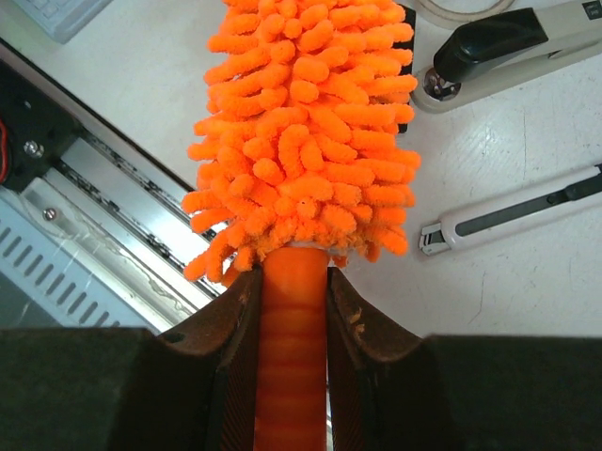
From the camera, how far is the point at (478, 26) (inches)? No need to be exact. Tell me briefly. The distance from the camera to the point at (478, 26) is 9 inches.
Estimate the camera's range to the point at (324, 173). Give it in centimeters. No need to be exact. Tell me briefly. From the viewpoint of this photo, the point at (324, 173) is 13 centimeters away.
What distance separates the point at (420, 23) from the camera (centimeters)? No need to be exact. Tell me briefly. The point at (420, 23) lies at roughly 29 centimeters from the camera.
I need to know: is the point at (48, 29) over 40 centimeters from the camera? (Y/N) N
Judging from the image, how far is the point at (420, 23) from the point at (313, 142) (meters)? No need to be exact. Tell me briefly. The real-world distance between the point at (420, 23) and the point at (313, 142) is approximately 0.23 meters.
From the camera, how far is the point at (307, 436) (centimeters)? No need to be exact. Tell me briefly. The range from the camera to the point at (307, 436) is 11 centimeters.
